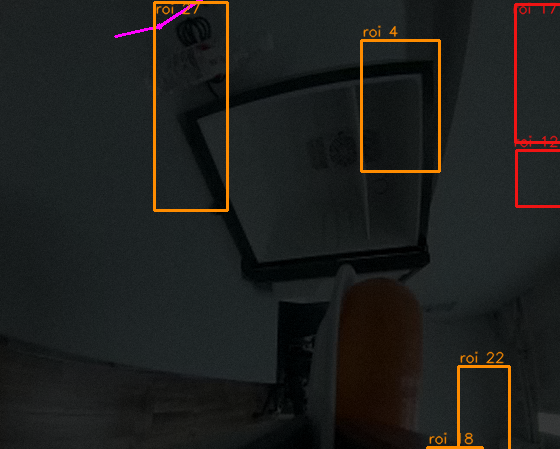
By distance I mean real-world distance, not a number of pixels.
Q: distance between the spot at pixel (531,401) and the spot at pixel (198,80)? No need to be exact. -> 435 centimeters
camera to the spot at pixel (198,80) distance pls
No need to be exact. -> 45 centimeters
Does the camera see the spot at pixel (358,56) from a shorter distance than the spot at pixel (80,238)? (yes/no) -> no
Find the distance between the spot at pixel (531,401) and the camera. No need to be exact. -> 192 centimeters
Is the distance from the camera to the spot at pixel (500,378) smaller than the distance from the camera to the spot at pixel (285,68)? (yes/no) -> no
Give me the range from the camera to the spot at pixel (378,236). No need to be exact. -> 66 centimeters
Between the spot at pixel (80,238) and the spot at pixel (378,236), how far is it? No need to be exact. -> 62 centimeters
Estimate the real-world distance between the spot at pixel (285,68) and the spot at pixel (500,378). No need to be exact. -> 450 centimeters
